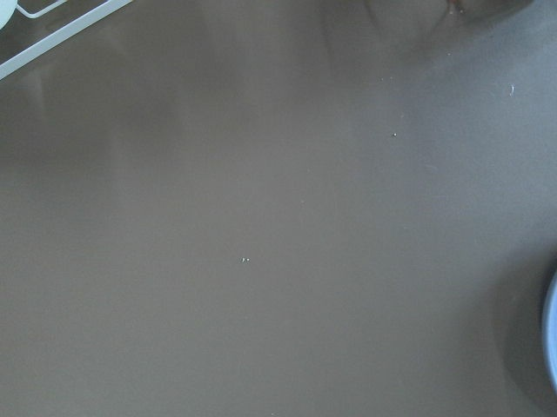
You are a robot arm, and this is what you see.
Work out how far the spot at (x=249, y=14) is from the camera's viewpoint. Use inches. -> about 14.2 inches
How far off is the spot at (x=215, y=318) from the spot at (x=498, y=285)? Use inches. -> about 9.7 inches
What is the distance between the spot at (x=551, y=83) and the spot at (x=185, y=296), measured point to point? Use inches. -> about 15.1 inches
Tell me how far into the scene the spot at (x=550, y=351) sits, measured from the camera. Use inches. -> about 13.0 inches
Is the spot at (x=498, y=285) at less than 30 inches from the camera? -> yes
From the camera, how far is the spot at (x=185, y=296)? Use inches. -> about 13.3 inches
please estimate depth for the spot at (x=551, y=83)
Use inches. -> about 14.7 inches
Work out how far the spot at (x=215, y=318) is from the camera's viewpoint. Use inches. -> about 13.3 inches
